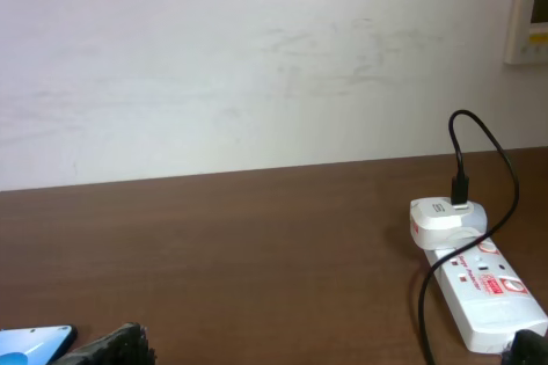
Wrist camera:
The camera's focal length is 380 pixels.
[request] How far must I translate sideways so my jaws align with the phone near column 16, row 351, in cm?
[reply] Approximately 25.7cm left.
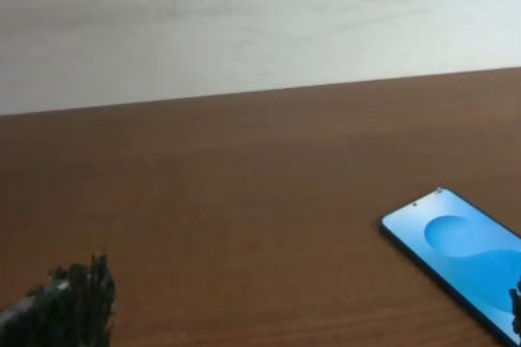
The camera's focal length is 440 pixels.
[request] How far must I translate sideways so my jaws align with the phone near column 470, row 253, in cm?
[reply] Approximately 10.8cm right.
